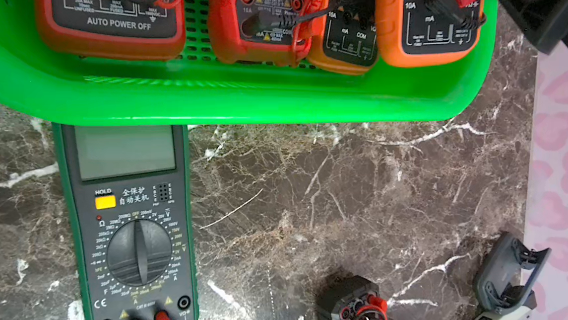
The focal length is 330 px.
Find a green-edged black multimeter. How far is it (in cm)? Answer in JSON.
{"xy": [122, 166], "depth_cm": 22.5}
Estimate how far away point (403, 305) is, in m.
0.41
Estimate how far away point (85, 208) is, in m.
0.21
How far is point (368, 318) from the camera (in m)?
0.32
